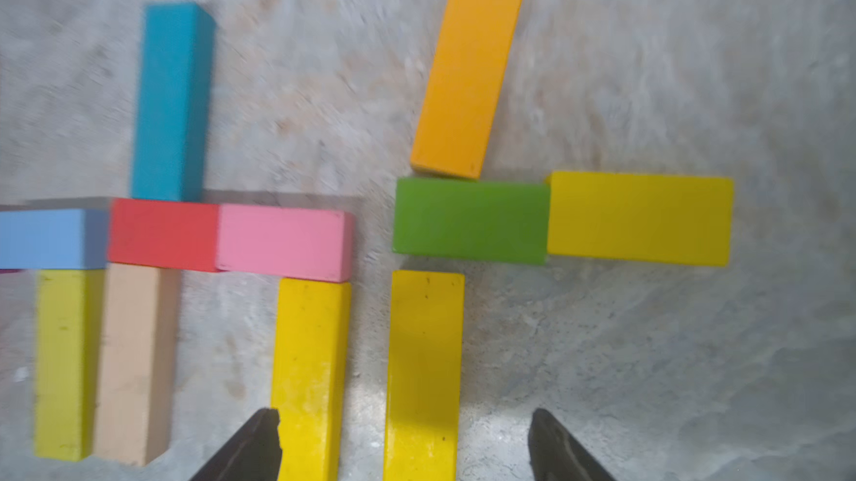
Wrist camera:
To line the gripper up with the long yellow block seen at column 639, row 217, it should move 9 centimeters right and 4 centimeters up.
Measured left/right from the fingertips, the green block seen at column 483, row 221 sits 3 centimeters right.
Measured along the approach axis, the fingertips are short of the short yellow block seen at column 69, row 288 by 7 centimeters.
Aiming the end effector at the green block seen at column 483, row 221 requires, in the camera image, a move up.
